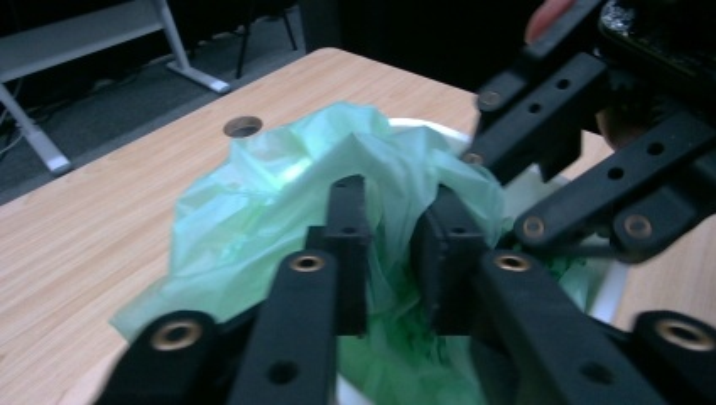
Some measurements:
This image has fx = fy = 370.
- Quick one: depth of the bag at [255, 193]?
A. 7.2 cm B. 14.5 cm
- B
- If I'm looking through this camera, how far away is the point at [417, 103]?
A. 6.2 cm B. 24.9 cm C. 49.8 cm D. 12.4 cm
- C
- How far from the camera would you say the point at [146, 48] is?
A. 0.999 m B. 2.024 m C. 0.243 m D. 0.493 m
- B
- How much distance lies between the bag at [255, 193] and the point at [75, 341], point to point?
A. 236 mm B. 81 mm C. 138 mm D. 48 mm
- A
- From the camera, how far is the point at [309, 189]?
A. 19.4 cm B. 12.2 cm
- B
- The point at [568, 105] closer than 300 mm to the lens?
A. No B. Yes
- B
